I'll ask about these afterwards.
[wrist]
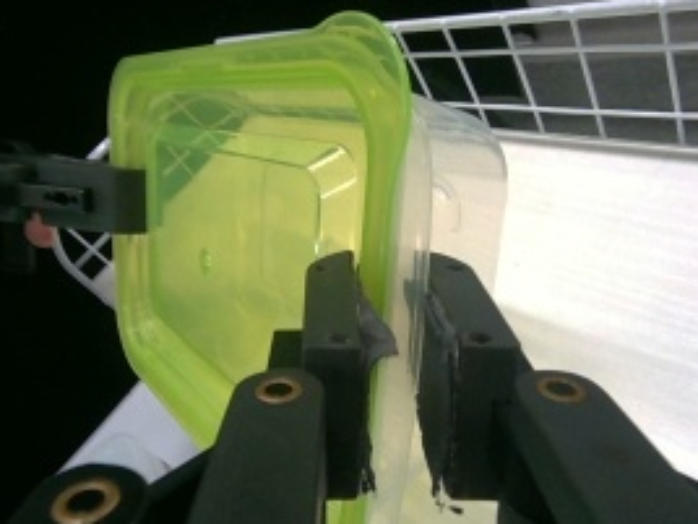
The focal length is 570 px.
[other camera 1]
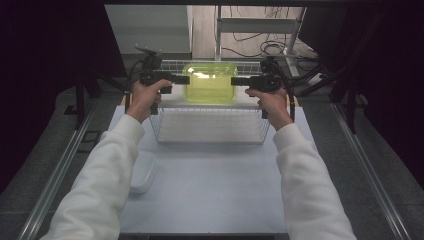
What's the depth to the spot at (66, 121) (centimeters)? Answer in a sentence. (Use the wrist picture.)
It's 107.0 cm away.
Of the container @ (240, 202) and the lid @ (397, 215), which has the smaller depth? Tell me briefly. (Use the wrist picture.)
the lid
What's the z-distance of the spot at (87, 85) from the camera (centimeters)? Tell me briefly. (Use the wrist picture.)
Close to 107.4 cm.
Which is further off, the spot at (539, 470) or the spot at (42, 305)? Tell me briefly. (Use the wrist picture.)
the spot at (42, 305)
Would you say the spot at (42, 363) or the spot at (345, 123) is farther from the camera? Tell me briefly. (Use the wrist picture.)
Looks like the spot at (42, 363).
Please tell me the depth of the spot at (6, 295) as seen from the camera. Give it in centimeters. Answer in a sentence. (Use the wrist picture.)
I'd say 109.0 cm.
